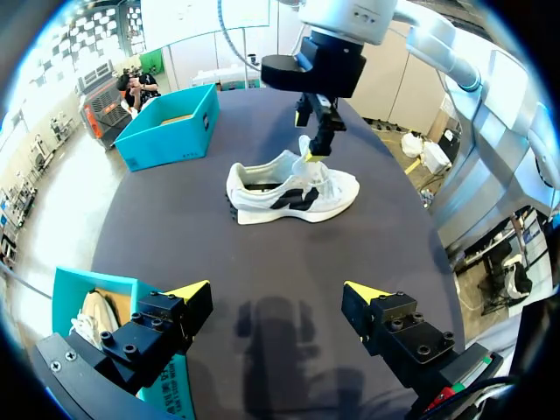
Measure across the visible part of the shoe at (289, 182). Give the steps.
True span ≈ 14.5 cm
Opposite edges: (278, 155), (305, 221)
Span in pixels = √((305 − 278)² + (221 − 155)²) = 71 px
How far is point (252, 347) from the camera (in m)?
0.252
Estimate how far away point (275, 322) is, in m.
0.279
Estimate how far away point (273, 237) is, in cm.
37.3
